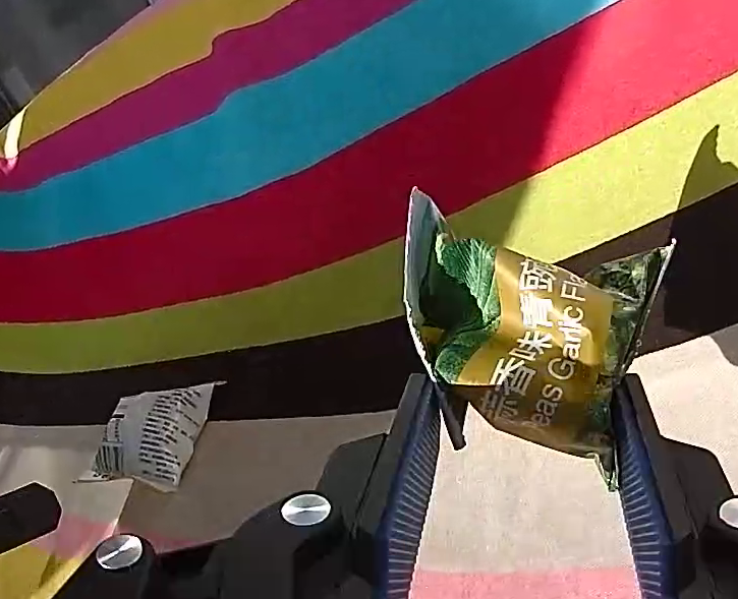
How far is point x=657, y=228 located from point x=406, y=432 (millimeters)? 115
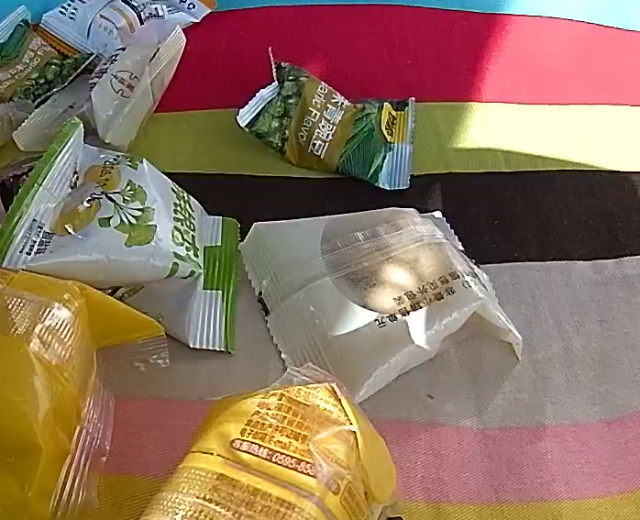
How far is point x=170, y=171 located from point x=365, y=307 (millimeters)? 99
